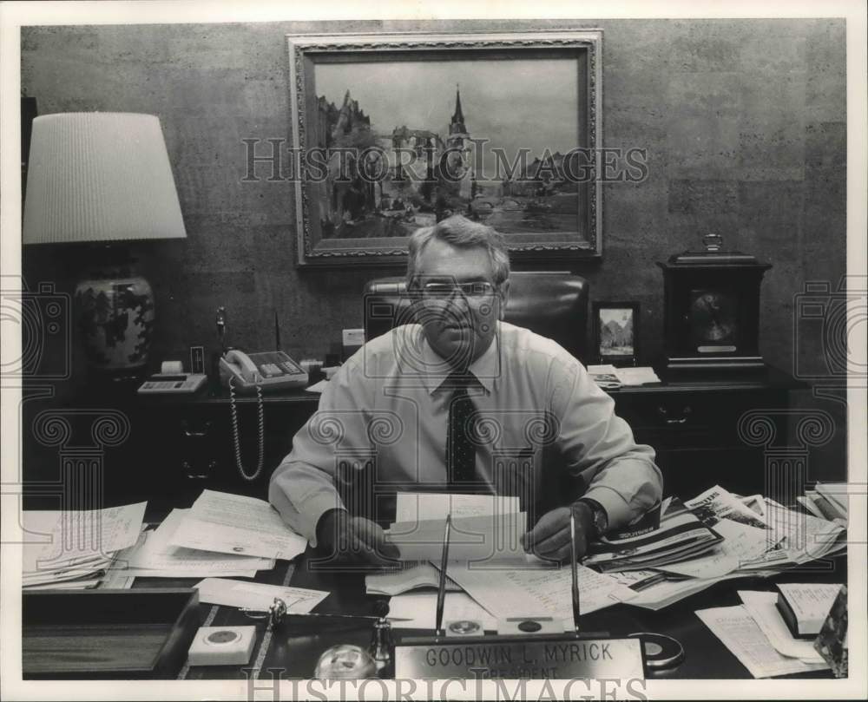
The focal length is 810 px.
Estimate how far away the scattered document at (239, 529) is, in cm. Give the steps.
Opposite edges: (177, 527), (307, 544)
Real span ≈ 23.7 cm
Span in the image = √((307 - 177)² + (544 - 527)²) = 131 px
Distance from the camera = focal length · real span / span in the image = 810 · 23.7 / 131 = 146.5 cm
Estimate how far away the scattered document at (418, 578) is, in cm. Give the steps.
Opposite edges: (366, 593), (458, 585)
Real span ≈ 14.6 cm
Span in the image = √((458 - 366)² + (593 - 585)²) = 92 px
Distance from the camera = focal length · real span / span in the image = 810 · 14.6 / 92 = 128.5 cm
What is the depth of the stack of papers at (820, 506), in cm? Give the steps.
Opposite edges: (796, 500), (848, 500)
Real span ≈ 9.4 cm
Span in the image = 848 - 796 = 52 px
Distance from the camera = focal length · real span / span in the image = 810 · 9.4 / 52 = 146.4 cm
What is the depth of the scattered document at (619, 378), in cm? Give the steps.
Opposite edges: (590, 376), (658, 376)
Real span ≈ 20.6 cm
Span in the image = 658 - 590 = 68 px
Distance from the camera = focal length · real span / span in the image = 810 · 20.6 / 68 = 245.4 cm
